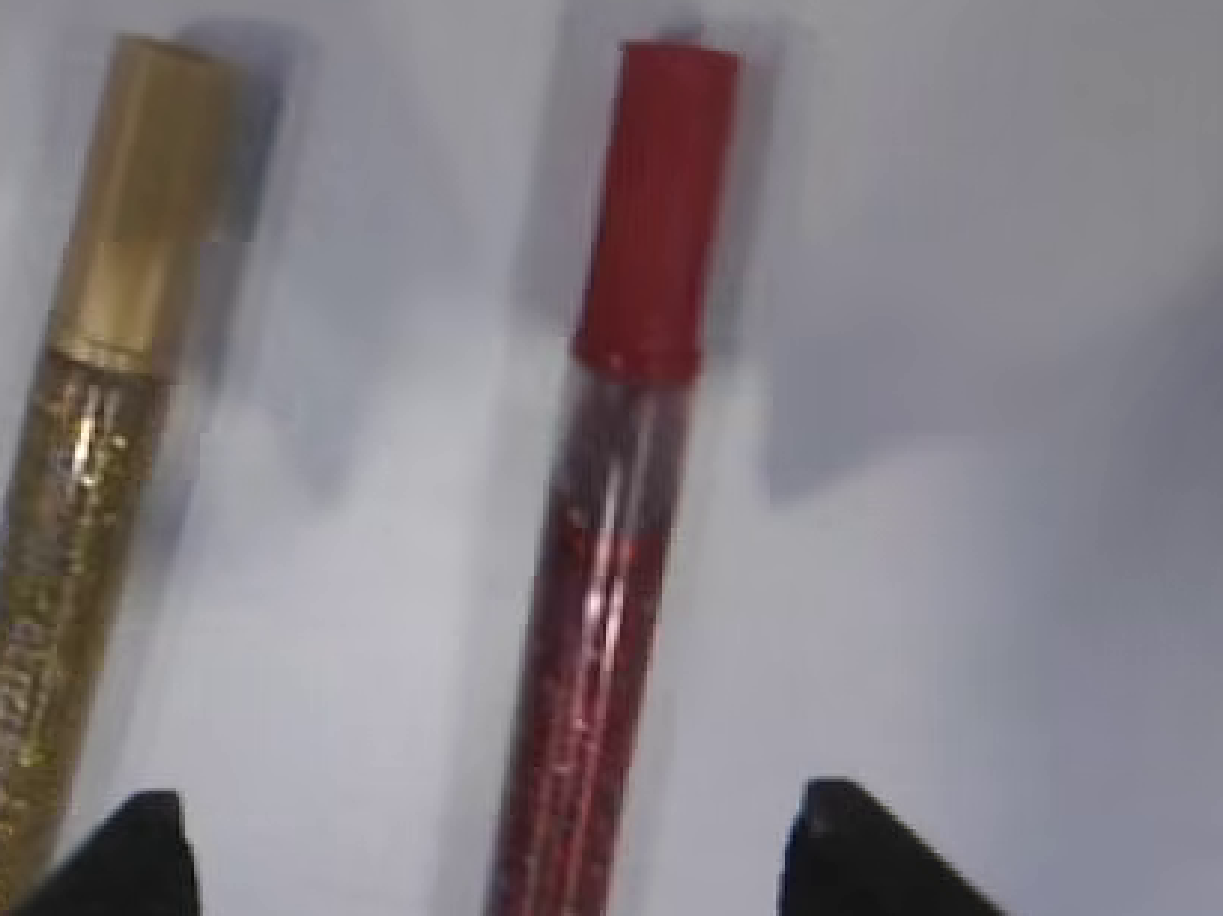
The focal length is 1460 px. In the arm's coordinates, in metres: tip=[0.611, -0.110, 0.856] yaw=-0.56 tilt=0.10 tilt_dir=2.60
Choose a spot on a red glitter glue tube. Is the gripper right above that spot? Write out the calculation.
Red glitter glue tube: pixel (589, 595)
Going straight down, the gripper lands at: (515, 550)
Error right in the image ≈ 0.009 m
Error up in the image ≈ -0.001 m
Image right, in the arm's axes = (cos(yaw), sin(yaw)) = (cos(-0.56), sin(-0.56)) = (0.847, -0.531)
Image up, in the arm's axes = (-sin(yaw), cos(yaw)) = (0.531, 0.847)
Move = error right * image right + error up * image up = 0.009 * (0.847, -0.531) + (-0.001) * (0.531, 0.847) = (0.007, -0.006) m
New position = tip + move = (0.611, -0.110) + (0.007, -0.006) = (0.618, -0.116) m
Length of the move = sqrt(0.007^2 + (-0.006)^2) = 0.009 m
Lined up (within 0.02 m)? 0.009 < 0.02, so yes
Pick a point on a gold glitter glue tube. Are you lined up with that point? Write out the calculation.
Gold glitter glue tube: pixel (70, 532)
Going straight down, the gripper lands at: (515, 550)
Error right in the image ≈ -0.048 m
Error up in the image ≈ 0.005 m
Image right, in the arm's axes = (cos(yaw), sin(yaw)) = (cos(-0.56), sin(-0.56)) = (0.847, -0.531)
Image up, in the arm's axes = (-sin(yaw), cos(yaw)) = (0.531, 0.847)
Move = error right * image right + error up * image up = -0.048 * (0.847, -0.531) + 0.005 * (0.531, 0.847) = (-0.038, 0.030) m
New position = tip + move = (0.611, -0.110) + (-0.038, 0.030) = (0.573, -0.080) m
Length of the move = sqrt((-0.038)^2 + 0.030^2) = 0.048 m
Lined up (within 0.02 m)? 0.048 >= 0.02, so no
